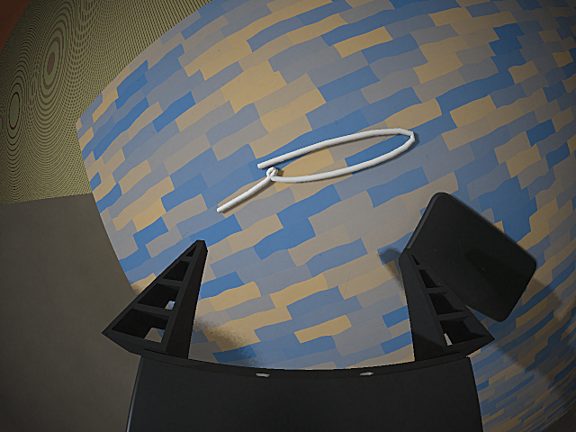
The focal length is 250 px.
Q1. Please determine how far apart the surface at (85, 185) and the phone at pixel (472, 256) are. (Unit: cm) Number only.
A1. 167.4

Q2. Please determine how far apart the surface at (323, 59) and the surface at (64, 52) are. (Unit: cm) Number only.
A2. 227.3

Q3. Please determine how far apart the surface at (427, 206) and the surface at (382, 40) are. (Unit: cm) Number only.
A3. 14.9

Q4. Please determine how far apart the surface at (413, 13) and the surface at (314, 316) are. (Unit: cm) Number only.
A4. 30.1

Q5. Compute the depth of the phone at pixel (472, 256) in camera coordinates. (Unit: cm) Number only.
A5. 17.4

